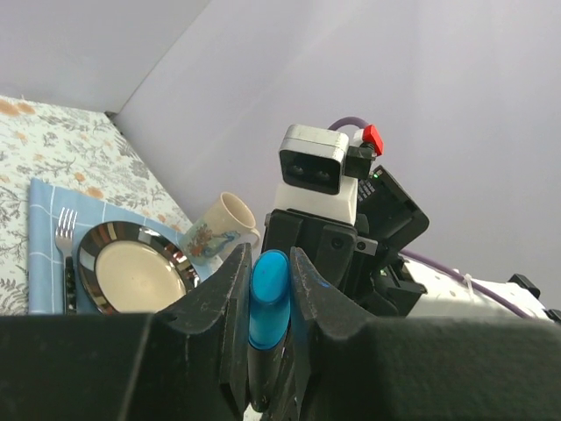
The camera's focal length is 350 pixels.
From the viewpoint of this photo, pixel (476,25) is 62.6 cm away.
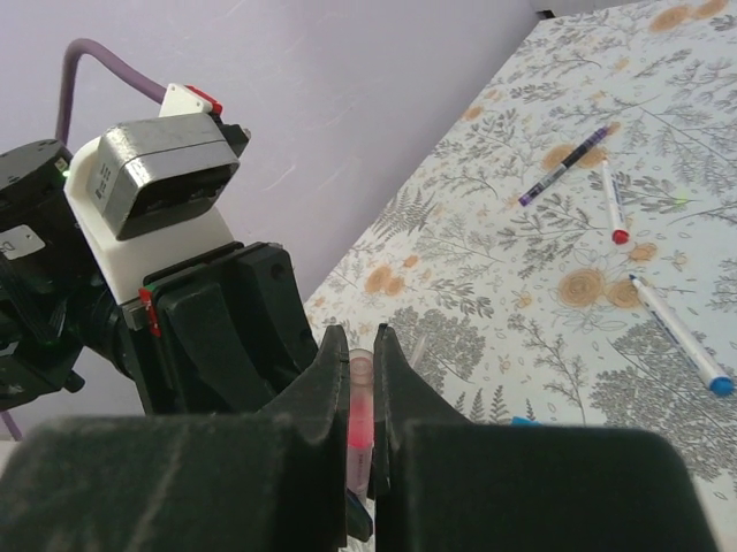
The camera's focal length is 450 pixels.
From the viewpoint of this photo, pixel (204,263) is 18.8 cm away.
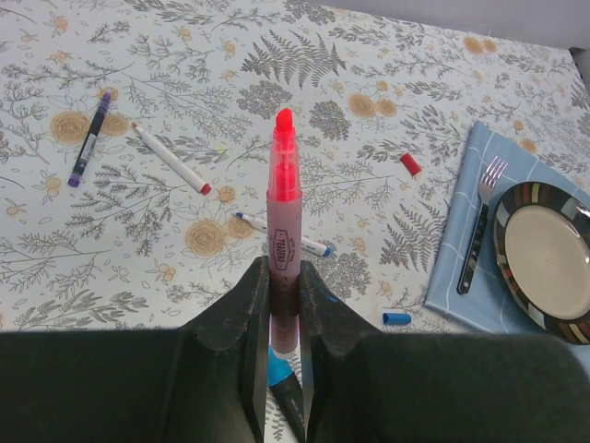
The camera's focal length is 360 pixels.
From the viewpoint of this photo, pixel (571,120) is 63.7 cm away.
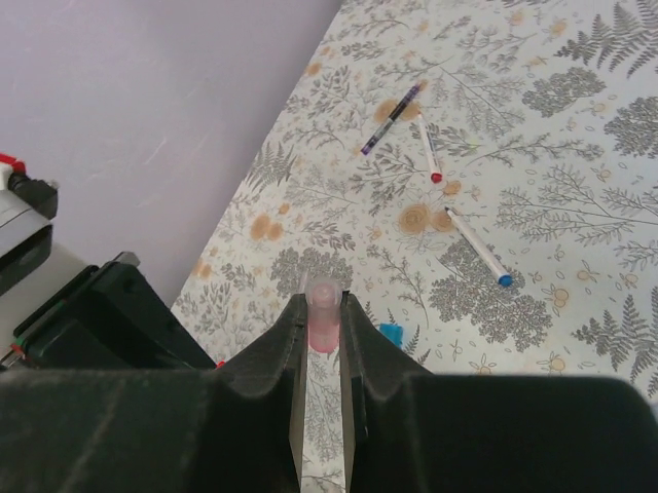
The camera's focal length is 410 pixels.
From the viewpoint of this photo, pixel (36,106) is 54.8 cm away.
